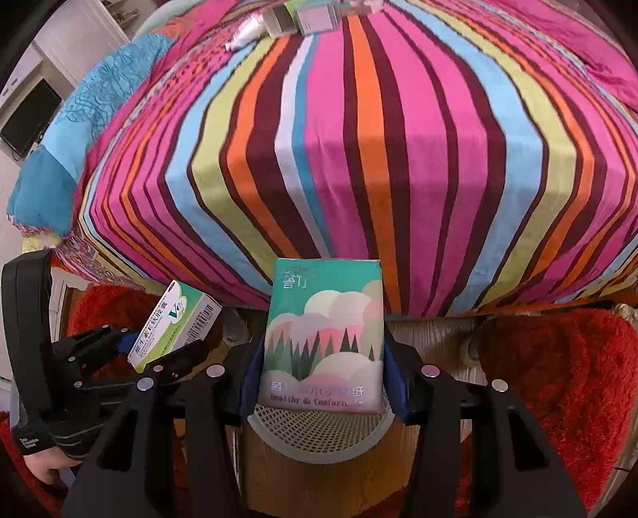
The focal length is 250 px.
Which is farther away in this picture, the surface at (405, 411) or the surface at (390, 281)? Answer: surface at (390, 281)
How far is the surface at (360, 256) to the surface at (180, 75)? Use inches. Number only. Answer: 19.3
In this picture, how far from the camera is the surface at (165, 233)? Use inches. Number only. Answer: 9.2
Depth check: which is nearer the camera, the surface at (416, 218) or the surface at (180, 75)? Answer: surface at (416, 218)
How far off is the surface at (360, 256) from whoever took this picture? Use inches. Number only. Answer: 8.6
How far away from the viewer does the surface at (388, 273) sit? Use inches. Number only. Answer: 9.4
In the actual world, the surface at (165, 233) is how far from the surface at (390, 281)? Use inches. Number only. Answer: 10.1
